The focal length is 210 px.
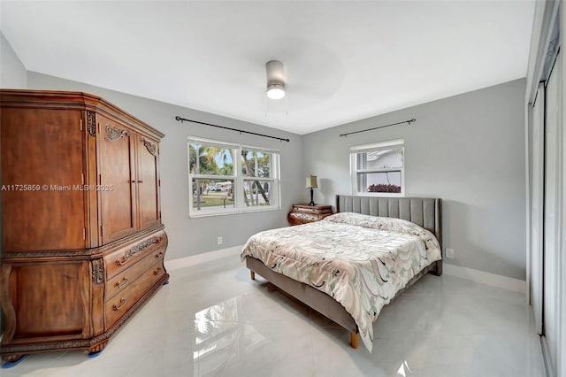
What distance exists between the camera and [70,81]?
2406mm

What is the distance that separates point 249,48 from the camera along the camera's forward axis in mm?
1830

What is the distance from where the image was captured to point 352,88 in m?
2.61

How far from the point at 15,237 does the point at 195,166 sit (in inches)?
85.9

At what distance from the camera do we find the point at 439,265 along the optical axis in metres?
2.83

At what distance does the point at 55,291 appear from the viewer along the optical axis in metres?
1.54

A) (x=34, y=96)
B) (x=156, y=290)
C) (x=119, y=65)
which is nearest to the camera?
(x=34, y=96)

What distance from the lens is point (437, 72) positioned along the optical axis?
2260 mm

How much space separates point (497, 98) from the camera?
254 cm

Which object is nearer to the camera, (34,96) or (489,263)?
(34,96)

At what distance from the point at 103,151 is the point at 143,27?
3.34 ft

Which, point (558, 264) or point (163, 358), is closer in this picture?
point (558, 264)

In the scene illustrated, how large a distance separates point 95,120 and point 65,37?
792 millimetres

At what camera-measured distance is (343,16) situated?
4.91ft

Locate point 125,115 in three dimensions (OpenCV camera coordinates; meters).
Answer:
(-1.46, -0.68, 1.93)

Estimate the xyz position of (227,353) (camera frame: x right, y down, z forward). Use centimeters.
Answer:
(-42, 124, 157)

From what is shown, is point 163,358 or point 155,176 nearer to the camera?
point 163,358

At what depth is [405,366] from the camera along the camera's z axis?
1421 mm

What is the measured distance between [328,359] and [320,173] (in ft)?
11.5

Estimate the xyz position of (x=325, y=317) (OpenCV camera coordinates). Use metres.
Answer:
(0.41, 1.25, 2.02)

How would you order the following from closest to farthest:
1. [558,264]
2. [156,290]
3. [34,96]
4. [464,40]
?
1. [558,264]
2. [34,96]
3. [464,40]
4. [156,290]

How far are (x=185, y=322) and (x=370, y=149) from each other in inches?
143

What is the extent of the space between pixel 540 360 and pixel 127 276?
3257 mm
